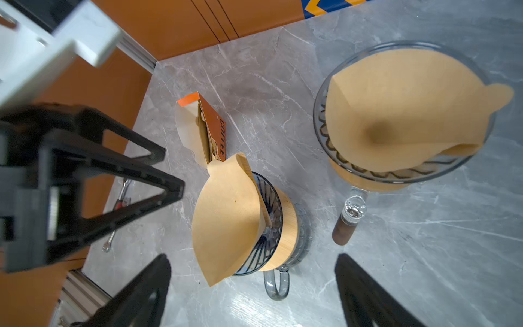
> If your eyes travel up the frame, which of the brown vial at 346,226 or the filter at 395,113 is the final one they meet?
The filter.
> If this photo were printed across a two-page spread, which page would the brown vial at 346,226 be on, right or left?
Right.
